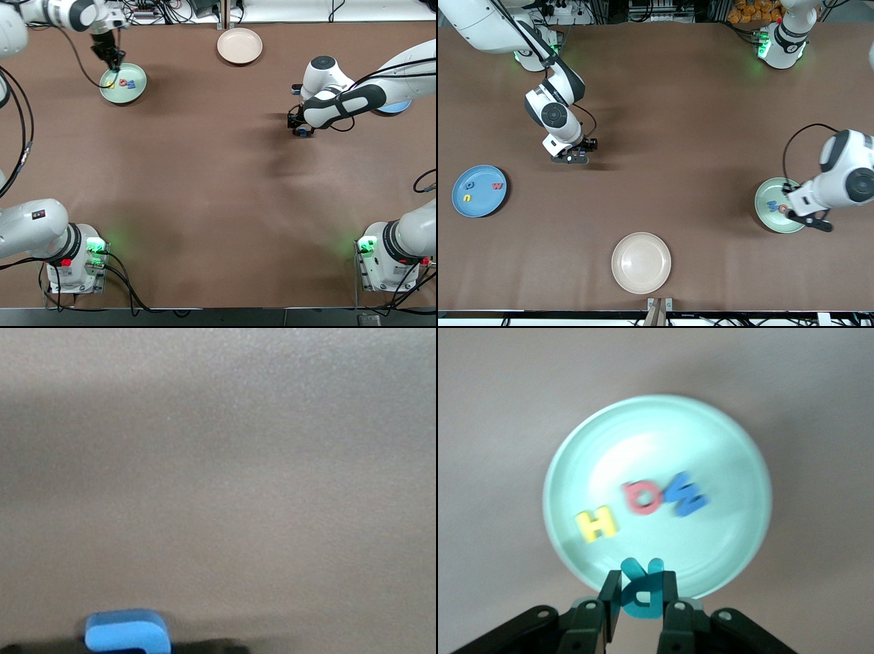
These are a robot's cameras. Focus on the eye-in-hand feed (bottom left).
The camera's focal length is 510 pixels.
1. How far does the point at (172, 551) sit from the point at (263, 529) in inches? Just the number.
1
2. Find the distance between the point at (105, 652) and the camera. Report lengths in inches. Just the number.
6
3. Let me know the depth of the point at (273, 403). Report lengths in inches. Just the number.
6
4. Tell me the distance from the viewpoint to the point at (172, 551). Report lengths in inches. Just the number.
6
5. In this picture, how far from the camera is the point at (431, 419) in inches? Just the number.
6
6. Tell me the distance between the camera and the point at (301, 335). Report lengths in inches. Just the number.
5
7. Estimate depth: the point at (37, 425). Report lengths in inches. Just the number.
5
